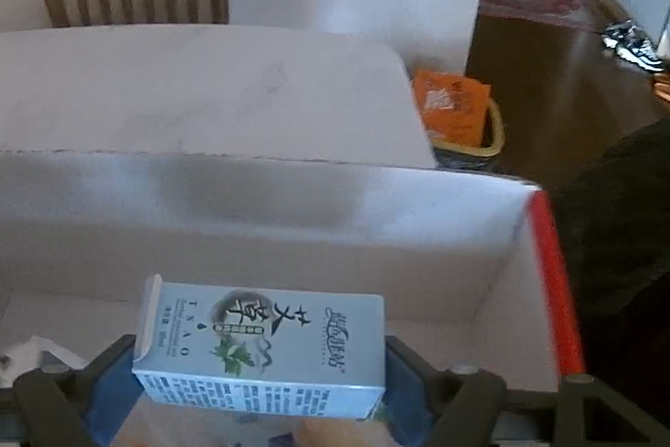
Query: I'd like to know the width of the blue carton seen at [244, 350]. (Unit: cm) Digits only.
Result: 3.2
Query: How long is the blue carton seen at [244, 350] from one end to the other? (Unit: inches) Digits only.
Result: 2.4
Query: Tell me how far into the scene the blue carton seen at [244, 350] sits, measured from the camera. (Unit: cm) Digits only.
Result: 12.7
